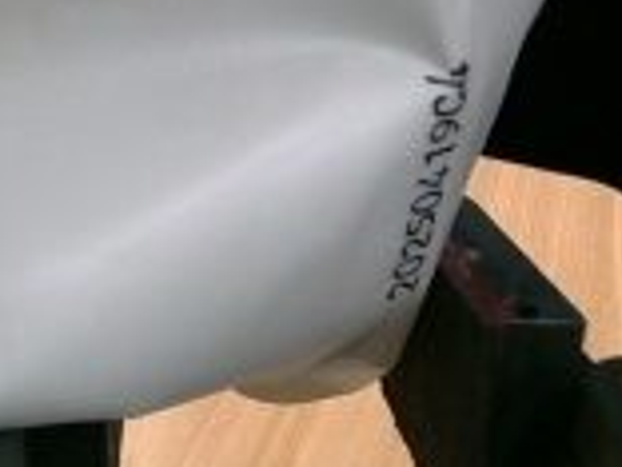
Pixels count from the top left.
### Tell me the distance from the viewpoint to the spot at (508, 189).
0.389 meters

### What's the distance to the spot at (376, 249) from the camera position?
0.072 meters

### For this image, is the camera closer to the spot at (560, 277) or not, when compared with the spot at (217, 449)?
no

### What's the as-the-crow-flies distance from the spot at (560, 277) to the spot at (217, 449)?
0.155 meters

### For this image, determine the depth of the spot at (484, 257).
0.087 meters

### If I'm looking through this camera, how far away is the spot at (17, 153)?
0.066 meters

